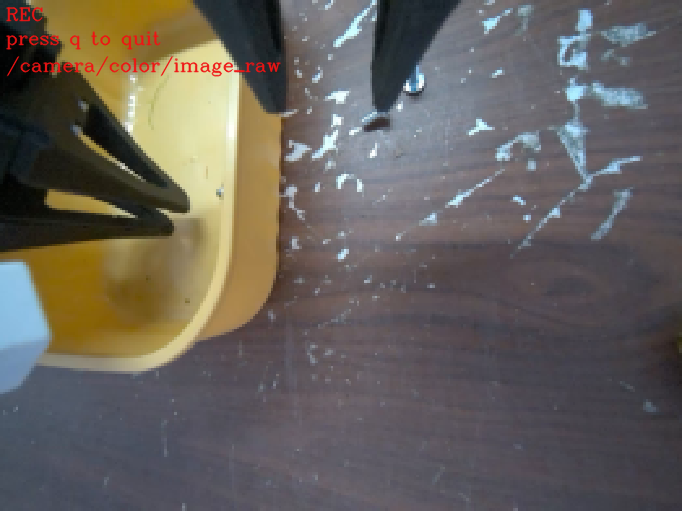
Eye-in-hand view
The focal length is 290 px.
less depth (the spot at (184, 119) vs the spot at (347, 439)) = The spot at (347, 439)
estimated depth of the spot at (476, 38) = 6.4 inches
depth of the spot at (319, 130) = 7.1 inches
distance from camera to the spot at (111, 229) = 5.8 inches
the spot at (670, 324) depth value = 4.8 inches
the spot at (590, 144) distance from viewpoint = 5.5 inches
